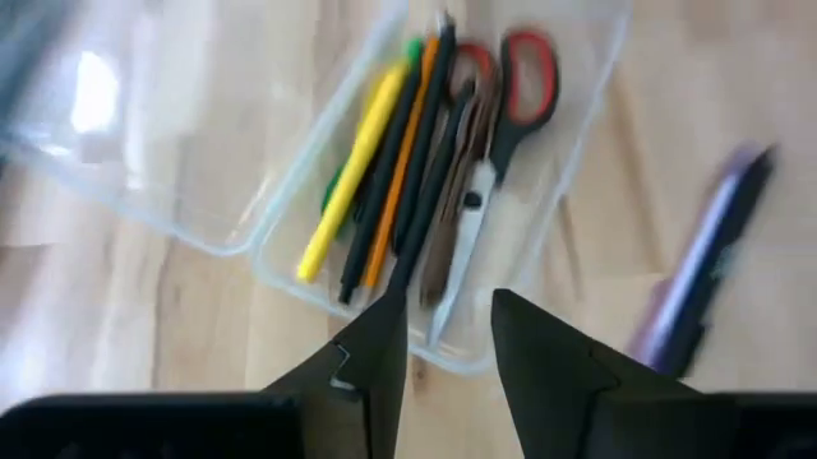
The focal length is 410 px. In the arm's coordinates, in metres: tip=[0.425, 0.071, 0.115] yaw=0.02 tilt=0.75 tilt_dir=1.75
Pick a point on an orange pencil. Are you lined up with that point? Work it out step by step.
Orange pencil: at (387, 218)
Spot straight below the gripper: (464, 351)
Gap right in the picture ≈ -0.037 m
Gap up in the picture ≈ 0.067 m
Picture right, in the arm's axes = (cos(yaw), sin(yaw)) = (cos(0.02), sin(0.02)) = (1.000, 0.020)
Picture up, in the arm's axes = (-sin(yaw), cos(yaw)) = (-0.020, 1.000)
Move = gap right · picture right + gap up · picture up = -0.037 · (1.000, 0.020) + 0.067 · (-0.020, 1.000) = (-0.038, 0.066) m
Goal = tip + move = (0.425, 0.071) + (-0.038, 0.066) = (0.387, 0.137) m
Distance to move = √((-0.038)² + 0.066²) = 0.076 m
Lined up (within 0.02 m)? 0.076 ≥ 0.02, so no
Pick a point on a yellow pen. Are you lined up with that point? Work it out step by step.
Yellow pen: at (373, 126)
Spot straight below the gripper: (464, 351)
Gap right in the picture ≈ -0.042 m
Gap up in the picture ≈ 0.114 m
Picture right, in the arm's axes = (cos(yaw), sin(yaw)) = (cos(0.02), sin(0.02)) = (1.000, 0.020)
Picture up, in the arm's axes = (-sin(yaw), cos(yaw)) = (-0.020, 1.000)
Move = gap right · picture right + gap up · picture up = -0.042 · (1.000, 0.020) + 0.114 · (-0.020, 1.000) = (-0.044, 0.113) m
Goal = tip + move = (0.425, 0.071) + (-0.044, 0.113) = (0.381, 0.184) m
Distance to move = √((-0.044)² + 0.113²) = 0.121 m
Lined up (within 0.02 m)? 0.121 ≥ 0.02, so no
